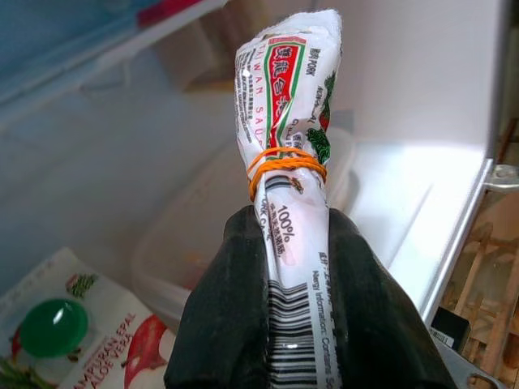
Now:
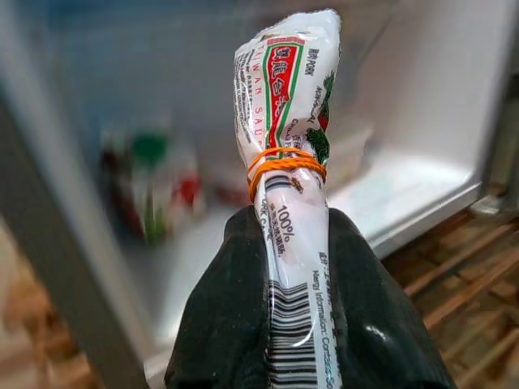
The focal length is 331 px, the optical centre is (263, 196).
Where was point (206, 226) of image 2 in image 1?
out of view
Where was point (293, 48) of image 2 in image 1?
moved
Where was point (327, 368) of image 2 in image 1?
moved
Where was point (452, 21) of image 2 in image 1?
out of view
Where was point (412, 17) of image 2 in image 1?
out of view
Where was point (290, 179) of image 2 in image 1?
moved
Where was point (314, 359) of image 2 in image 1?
moved
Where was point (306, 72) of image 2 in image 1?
moved
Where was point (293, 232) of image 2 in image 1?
moved
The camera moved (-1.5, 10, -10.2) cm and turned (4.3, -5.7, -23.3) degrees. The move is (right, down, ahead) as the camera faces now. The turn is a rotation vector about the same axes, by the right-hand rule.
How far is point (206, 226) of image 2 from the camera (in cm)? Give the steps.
Match in image 1: out of view, so can't triangulate
Estimated depth: about 30.1 cm
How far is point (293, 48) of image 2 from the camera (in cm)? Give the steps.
Match in image 1: it moved, so can't triangulate
Estimated depth: about 10.1 cm
